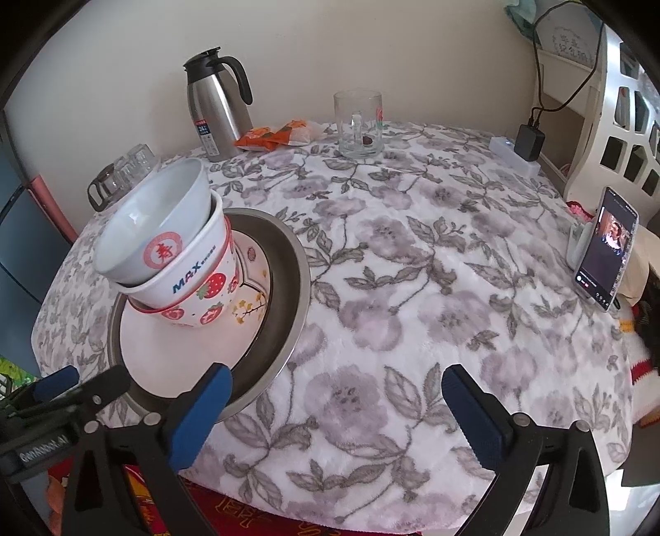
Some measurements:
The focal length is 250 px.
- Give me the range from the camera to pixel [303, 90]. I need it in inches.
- 18.4 inches
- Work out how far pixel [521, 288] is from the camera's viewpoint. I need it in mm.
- 228 millimeters
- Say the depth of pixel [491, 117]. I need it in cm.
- 43.1 centimeters
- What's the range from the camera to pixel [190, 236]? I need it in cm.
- 13.9 centimeters
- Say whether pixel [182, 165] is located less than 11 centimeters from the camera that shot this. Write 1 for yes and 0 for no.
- 0
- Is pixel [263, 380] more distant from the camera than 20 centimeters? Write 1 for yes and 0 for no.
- 0
